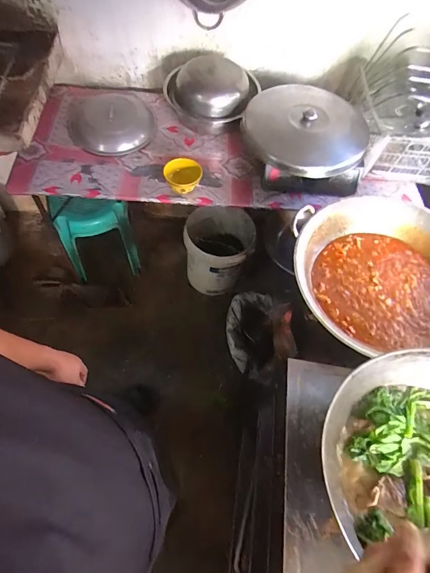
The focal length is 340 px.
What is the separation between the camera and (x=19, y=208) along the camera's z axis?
1776 millimetres

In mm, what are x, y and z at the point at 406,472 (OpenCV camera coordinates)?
(335, 332, 602)

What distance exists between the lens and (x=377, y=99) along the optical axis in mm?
1110

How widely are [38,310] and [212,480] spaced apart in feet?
3.77

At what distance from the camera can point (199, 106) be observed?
3.726 ft

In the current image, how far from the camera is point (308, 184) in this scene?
108.1 centimetres

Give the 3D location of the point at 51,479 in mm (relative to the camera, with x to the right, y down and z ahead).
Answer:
(-136, 160, 257)

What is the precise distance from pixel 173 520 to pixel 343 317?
998 mm

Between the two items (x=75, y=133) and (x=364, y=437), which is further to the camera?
(x=75, y=133)

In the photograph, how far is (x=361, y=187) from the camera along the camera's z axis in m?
1.15

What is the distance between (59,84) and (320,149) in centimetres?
97.9

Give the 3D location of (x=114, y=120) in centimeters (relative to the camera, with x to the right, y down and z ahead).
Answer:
(-36.8, -59.4, 123.2)

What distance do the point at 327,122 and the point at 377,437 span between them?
0.88 metres

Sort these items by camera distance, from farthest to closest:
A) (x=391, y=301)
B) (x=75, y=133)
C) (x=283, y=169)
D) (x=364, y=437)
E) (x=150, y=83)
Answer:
1. (x=150, y=83)
2. (x=75, y=133)
3. (x=283, y=169)
4. (x=391, y=301)
5. (x=364, y=437)

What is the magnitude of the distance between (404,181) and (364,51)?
473mm

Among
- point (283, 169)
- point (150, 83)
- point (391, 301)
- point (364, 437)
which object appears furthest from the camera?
point (150, 83)

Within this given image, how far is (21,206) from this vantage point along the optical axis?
5.803 ft

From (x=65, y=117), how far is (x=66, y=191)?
13.71 inches

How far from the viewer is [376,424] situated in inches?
25.00

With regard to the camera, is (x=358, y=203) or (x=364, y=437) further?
(x=358, y=203)

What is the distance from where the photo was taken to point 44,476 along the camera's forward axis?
0.25m

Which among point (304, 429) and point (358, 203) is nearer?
point (304, 429)

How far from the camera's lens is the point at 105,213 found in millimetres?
1348
